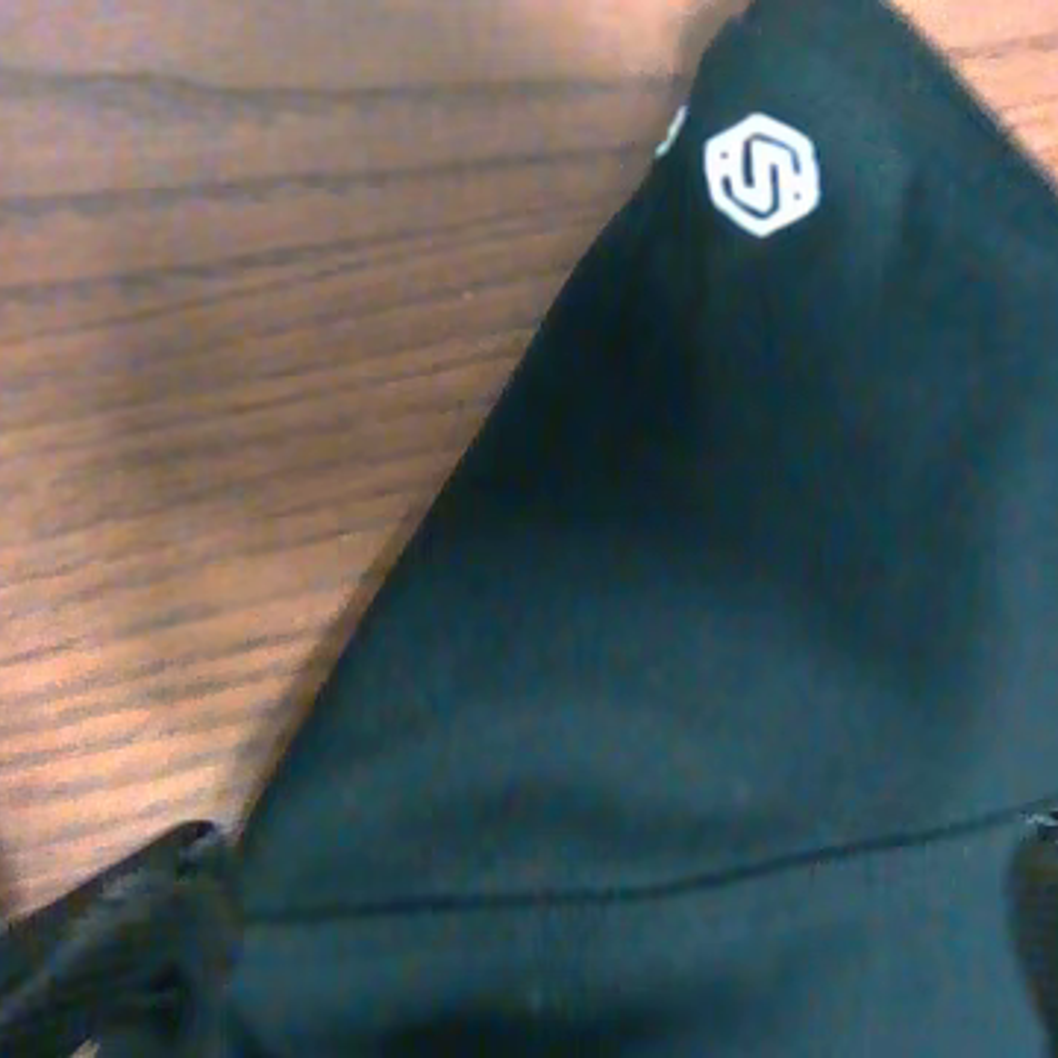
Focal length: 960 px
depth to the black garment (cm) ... 16
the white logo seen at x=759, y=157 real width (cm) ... 2
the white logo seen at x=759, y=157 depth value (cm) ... 16
